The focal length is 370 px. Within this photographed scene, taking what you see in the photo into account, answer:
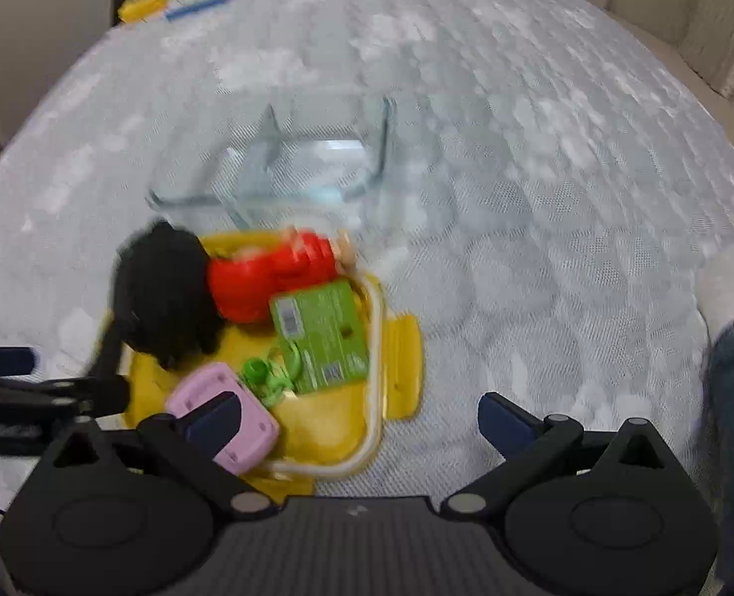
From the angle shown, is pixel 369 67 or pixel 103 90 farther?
pixel 103 90

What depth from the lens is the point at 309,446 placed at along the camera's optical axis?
203 millimetres

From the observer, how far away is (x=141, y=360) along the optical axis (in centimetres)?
22.7

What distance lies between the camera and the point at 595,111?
35.8cm

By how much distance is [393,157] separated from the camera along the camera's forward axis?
312 mm

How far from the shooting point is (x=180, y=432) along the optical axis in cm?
8.4

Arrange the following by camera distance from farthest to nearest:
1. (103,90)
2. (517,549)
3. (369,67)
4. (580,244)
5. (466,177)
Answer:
(103,90)
(369,67)
(466,177)
(580,244)
(517,549)

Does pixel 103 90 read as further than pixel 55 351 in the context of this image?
Yes

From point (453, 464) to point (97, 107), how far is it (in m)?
0.66

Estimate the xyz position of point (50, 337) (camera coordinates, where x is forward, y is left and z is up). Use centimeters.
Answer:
(23.8, 28.3, -3.2)

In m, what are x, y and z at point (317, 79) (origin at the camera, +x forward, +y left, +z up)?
(0.382, 0.057, 0.261)

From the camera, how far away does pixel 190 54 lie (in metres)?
0.46

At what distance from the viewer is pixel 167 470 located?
6.5 cm

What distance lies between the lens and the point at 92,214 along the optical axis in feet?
0.98

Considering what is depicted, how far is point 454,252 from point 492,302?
46 mm

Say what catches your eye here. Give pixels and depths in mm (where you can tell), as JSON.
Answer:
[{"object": "divided glass container", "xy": [279, 163]}, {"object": "green tag", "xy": [322, 337], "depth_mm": 214}, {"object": "pink case", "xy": [253, 430], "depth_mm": 187}, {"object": "black plush", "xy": [165, 292], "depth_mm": 186}, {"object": "red doll", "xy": [269, 276], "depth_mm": 206}, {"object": "yellow lid", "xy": [328, 430], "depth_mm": 208}]

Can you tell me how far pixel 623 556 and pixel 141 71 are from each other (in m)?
0.73

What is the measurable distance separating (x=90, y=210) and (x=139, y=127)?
0.445 feet
